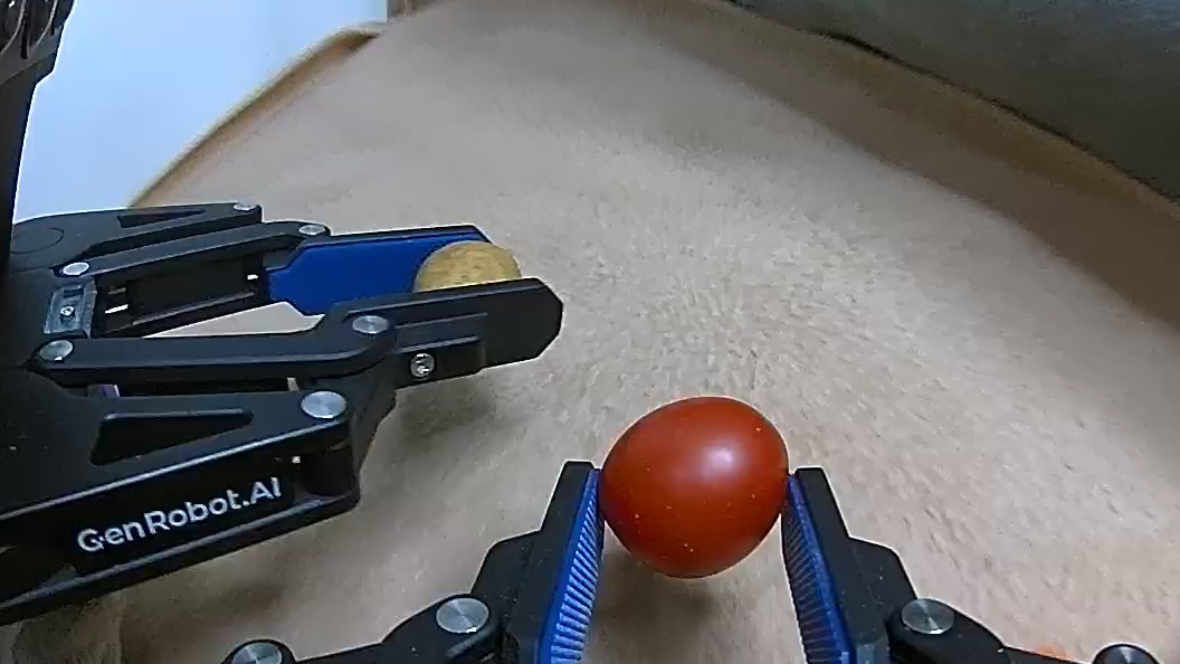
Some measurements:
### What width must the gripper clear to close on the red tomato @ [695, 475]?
My estimate is 3.1 centimeters.

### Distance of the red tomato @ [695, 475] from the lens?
Around 10.5 centimeters.

